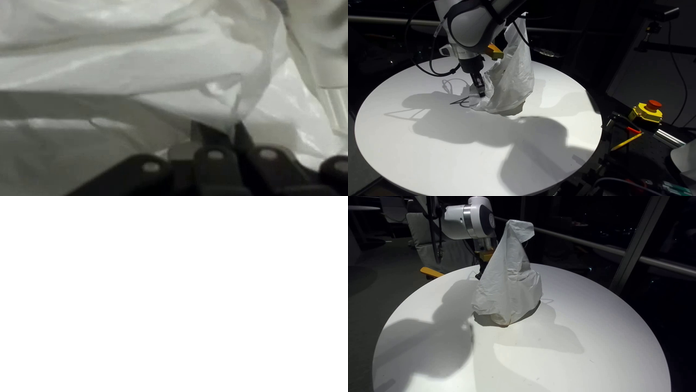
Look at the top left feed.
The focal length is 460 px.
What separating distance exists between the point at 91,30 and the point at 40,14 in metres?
0.017

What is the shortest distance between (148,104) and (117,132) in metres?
0.018

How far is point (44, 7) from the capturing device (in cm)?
14.2

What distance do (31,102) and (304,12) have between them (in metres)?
0.096

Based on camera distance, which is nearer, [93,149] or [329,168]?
[329,168]

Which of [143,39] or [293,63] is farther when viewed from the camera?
[293,63]

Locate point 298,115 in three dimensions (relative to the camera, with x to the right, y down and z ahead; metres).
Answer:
(0.045, 0.006, 0.174)

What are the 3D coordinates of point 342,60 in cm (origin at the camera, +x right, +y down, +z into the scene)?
(5.7, -1.3, 16.4)

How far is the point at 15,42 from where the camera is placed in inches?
5.59

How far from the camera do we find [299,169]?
0.126 m

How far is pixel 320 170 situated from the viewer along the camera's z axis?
12.9 centimetres

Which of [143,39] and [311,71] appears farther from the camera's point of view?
[311,71]

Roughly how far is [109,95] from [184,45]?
29mm

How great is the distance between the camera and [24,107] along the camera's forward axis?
0.152 metres

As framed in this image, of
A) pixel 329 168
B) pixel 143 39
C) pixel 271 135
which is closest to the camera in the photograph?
pixel 329 168

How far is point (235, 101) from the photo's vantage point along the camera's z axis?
0.490 ft

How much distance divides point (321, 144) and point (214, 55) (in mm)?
59

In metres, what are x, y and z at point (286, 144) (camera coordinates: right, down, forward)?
(0.040, 0.016, 0.171)

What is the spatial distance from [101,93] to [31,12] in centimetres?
3.4

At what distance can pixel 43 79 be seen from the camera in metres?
0.139

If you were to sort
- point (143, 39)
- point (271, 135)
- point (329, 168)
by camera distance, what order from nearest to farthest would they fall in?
point (329, 168), point (143, 39), point (271, 135)

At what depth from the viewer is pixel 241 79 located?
0.489ft

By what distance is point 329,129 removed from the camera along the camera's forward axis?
0.177 m
